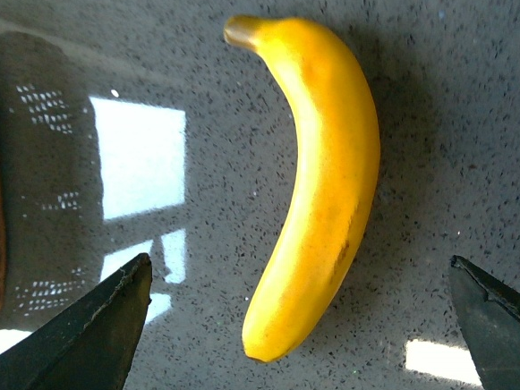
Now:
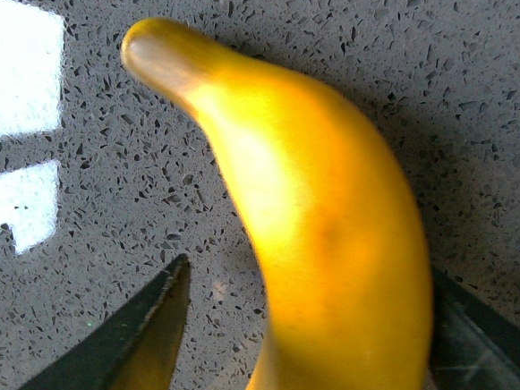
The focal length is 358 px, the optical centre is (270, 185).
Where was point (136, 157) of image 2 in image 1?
[235, 89]
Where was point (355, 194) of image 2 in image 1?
[316, 49]
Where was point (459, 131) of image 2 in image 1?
[389, 30]
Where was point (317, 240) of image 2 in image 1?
[303, 71]
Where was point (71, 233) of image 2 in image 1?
[208, 136]
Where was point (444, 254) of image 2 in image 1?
[400, 99]
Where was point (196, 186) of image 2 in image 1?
[264, 95]
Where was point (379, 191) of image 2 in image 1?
[328, 46]
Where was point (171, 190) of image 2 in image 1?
[253, 100]
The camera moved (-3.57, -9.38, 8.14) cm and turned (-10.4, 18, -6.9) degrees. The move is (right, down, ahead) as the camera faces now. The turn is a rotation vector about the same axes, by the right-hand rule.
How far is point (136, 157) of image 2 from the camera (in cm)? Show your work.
Match in image 1: (235, 89)
Lens distortion: small
Corrected for the turn = (235, 89) rotated by (10.4, -18, 6.9) degrees = (125, -9)
Disparity in y = -9 - 157 = -166 px
Pixels from centre = -9 - 185 = -194 px
Depth = (focal length * move down - pixels from centre * move ahead) / disparity = (358 * (-9.38) - (-194) * 8.14) / (-166) = (-3358.04 - (-1579.16)) / (-166) = -1778.88 / (-166) = 10.7 cm
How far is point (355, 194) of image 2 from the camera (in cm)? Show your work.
Match in image 1: (316, 49)
Lens distortion: small
Corrected for the turn = (316, 49) rotated by (10.4, -18, 6.9) degrees = (223, -32)
Disparity in y = -32 - 194 = -226 px
Pixels from centre = -32 - 185 = -217 px
Depth = (focal length * move down - pixels from centre * move ahead) / disparity = (358 * (-9.38) - (-217) * 8.14) / (-226) = (-3358.04 - (-1766.38)) / (-226) = -1591.66 / (-226) = 7.0 cm
